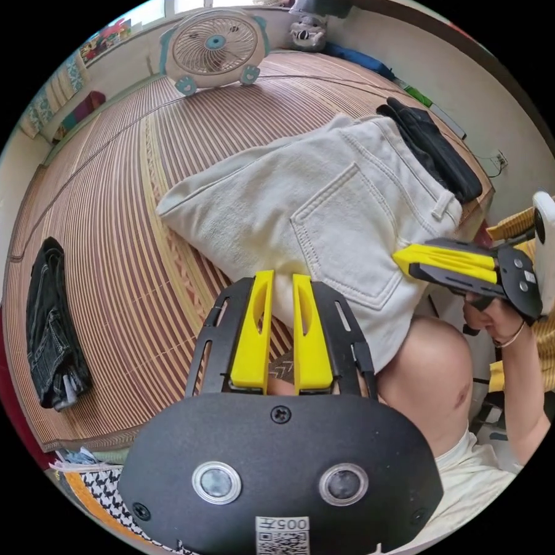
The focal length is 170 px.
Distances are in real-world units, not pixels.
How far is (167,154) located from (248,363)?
0.395 metres

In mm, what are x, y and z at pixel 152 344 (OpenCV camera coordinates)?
(-172, 90, 191)

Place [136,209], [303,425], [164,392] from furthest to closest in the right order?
[136,209] > [164,392] > [303,425]

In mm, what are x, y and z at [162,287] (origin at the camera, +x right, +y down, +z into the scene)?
(-158, 13, 209)

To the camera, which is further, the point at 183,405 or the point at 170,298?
the point at 170,298

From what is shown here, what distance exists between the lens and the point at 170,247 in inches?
8.68

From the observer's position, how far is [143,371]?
0.182 m

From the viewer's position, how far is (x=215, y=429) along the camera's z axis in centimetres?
4.0

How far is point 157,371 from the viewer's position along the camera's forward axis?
18.4 cm

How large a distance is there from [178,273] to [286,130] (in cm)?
34.7

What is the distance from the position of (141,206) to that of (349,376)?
0.348m

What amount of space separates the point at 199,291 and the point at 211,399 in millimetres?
188

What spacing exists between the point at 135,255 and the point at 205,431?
27.1 centimetres

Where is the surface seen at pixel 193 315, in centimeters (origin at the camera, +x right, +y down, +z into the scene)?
(-11.1, 4.9, 20.9)

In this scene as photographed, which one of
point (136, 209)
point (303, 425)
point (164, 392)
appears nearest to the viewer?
point (303, 425)

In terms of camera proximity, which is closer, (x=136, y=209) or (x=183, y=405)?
(x=183, y=405)

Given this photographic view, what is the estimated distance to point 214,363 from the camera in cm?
6.6

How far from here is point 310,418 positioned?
0.144 ft

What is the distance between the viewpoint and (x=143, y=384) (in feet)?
0.583

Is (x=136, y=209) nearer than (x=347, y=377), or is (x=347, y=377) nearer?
(x=347, y=377)

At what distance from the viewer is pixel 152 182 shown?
237 millimetres

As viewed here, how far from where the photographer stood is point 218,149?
0.867 ft

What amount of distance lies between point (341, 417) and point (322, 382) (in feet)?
0.060
